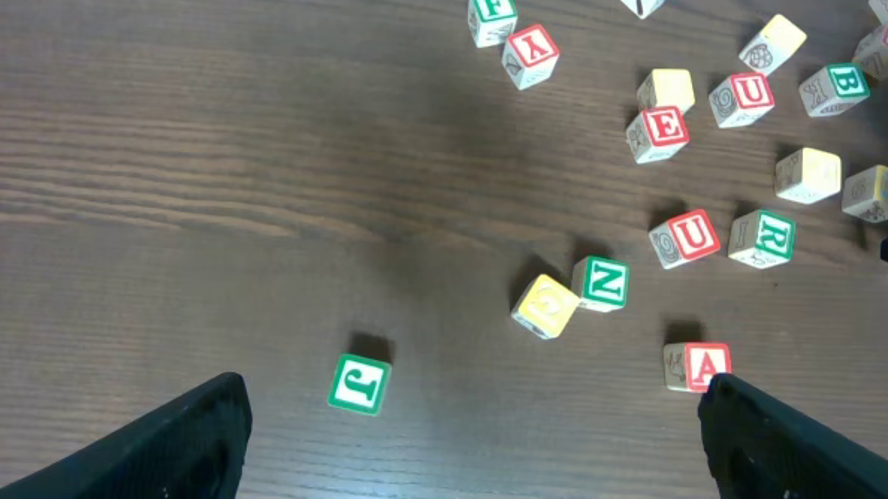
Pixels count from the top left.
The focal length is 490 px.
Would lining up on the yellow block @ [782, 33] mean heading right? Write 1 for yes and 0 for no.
1
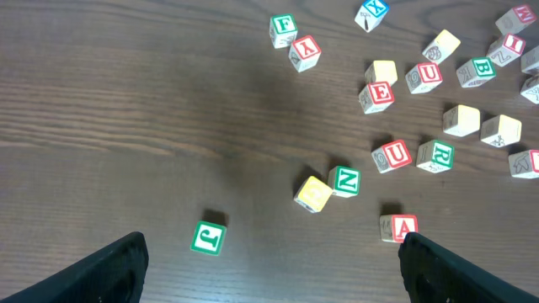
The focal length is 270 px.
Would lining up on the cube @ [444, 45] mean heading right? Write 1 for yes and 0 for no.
1
